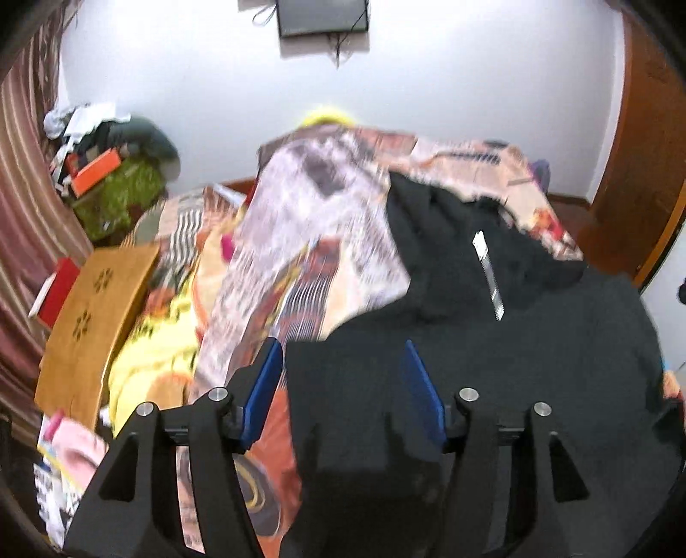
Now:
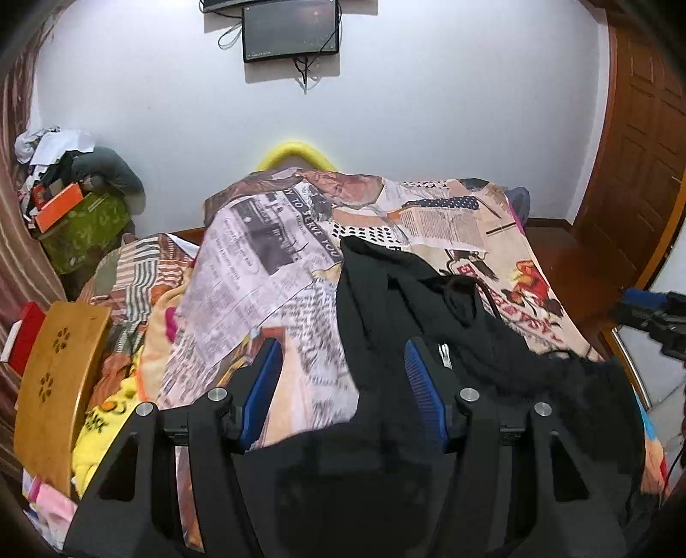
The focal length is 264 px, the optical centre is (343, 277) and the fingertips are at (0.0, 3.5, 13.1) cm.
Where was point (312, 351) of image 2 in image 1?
[364, 256]
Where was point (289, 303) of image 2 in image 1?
[343, 220]
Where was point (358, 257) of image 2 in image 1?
[404, 181]
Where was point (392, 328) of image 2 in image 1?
[435, 230]
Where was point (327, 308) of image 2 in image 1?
[378, 219]
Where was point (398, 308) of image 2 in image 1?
[439, 218]
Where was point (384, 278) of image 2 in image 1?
[427, 194]
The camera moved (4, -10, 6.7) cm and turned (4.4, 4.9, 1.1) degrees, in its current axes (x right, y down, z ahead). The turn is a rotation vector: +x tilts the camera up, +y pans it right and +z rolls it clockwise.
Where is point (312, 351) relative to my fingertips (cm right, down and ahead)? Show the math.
Match in image 1: (364, 256)
Lens distortion: small
Without the rotation = (364, 256) rotated by (-4.4, -4.9, -1.1) degrees = (341, 276)
Parallax in y = 276 - 351 = -75 px
Pixels from centre = 276 - 277 = -1 px
Depth = (focal length · move down - pixels from centre · move ahead) / parallax = (264 · (-10) - (-1) · 6.7) / (-75) = (-2640 - (-6.7)) / (-75) = -2633.3 / (-75) = 35.1 cm
Right of the camera ≈ -4.3 cm
Down from the camera ≈ 10.2 cm
Offset = (right, down, depth) - fingertips = (-4.3, 10.2, 35.1) - (0.0, 3.5, 13.1) = (-4.3, 6.7, 22.0) cm
Between the fingers? no
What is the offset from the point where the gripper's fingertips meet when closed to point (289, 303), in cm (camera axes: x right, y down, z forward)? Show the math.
Match in image 1: (343, 220)
Lens distortion: small
Without the rotation = (343, 220) rotated by (-4.4, -4.9, -1.1) degrees = (320, 241)
Parallax in y = 241 - 303 = -62 px
Pixels from centre = 241 - 277 = -36 px
Depth = (focal length · move down - pixels from centre · move ahead) / parallax = (264 · (-10) - (-36) · 6.7) / (-62) = (-2640 - (-241.2)) / (-62) = -2398.8 / (-62) = 38.7 cm
Right of the camera ≈ -8.2 cm
Down from the camera ≈ 3.9 cm
Offset = (right, down, depth) - fingertips = (-8.2, 3.9, 38.7) - (0.0, 3.5, 13.1) = (-8.2, 0.4, 25.6) cm
Between the fingers? no
